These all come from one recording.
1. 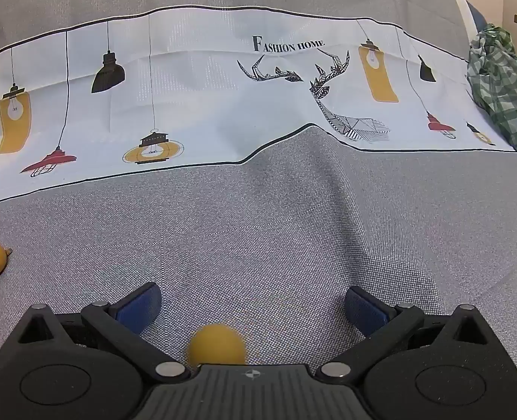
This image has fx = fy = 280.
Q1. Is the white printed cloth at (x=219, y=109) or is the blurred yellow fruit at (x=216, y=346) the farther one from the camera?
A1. white printed cloth

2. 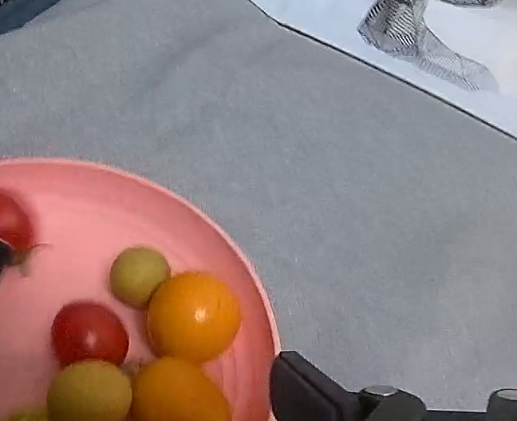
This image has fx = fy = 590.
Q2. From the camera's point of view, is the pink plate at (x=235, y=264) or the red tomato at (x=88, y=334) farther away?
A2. pink plate

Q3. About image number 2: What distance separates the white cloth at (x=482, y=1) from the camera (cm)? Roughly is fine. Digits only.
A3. 51

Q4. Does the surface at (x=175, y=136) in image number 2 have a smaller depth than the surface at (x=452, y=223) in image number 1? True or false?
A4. False.

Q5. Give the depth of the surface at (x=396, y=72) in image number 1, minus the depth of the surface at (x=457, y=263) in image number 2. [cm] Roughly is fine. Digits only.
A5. 11

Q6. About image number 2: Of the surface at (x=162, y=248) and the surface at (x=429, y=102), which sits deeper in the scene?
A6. surface at (x=429, y=102)

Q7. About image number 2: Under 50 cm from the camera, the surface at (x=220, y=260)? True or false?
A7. True.

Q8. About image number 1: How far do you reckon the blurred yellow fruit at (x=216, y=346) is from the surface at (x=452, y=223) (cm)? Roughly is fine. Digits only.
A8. 20

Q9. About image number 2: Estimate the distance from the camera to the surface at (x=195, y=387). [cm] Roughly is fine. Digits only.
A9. 21

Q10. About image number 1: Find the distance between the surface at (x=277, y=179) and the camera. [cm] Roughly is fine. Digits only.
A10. 22

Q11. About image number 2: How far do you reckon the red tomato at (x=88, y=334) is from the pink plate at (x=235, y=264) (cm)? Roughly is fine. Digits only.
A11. 7

